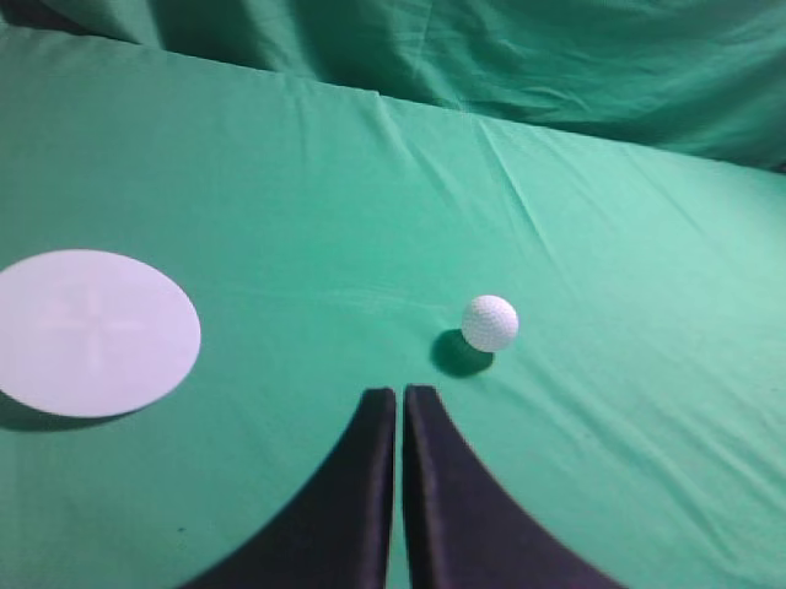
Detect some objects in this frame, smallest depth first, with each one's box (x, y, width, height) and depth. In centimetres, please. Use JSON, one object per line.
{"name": "white plate", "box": [0, 250, 201, 167], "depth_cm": 34.0}
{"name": "white ball", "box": [462, 296, 57, 56], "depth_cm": 40.6}

